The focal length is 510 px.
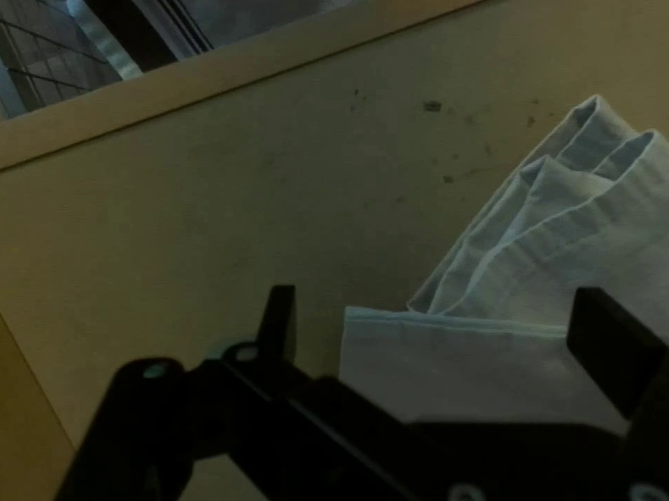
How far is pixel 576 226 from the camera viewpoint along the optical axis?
197mm

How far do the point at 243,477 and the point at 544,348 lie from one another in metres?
0.139

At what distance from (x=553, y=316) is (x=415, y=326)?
0.059m

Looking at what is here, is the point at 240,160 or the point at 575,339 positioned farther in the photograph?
the point at 240,160

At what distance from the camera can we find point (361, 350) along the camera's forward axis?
0.195 m

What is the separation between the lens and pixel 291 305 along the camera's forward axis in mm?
145

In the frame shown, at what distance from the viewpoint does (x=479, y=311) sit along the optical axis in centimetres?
20.1

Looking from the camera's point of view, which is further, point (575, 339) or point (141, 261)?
point (141, 261)

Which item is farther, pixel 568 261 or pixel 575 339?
pixel 568 261

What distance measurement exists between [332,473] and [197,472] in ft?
0.518

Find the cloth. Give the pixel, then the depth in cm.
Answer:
[477, 369], 19.5 cm

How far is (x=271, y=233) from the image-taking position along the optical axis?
0.681 ft

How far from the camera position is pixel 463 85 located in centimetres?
21.0

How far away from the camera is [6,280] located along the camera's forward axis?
19.4 cm

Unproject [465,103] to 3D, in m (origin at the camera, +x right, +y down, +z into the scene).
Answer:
(0.054, -0.061, 0.212)

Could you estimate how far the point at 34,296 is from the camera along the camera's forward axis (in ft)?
0.645

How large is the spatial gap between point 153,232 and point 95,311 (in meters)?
0.039

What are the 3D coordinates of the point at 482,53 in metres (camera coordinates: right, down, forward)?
(0.060, -0.081, 0.209)
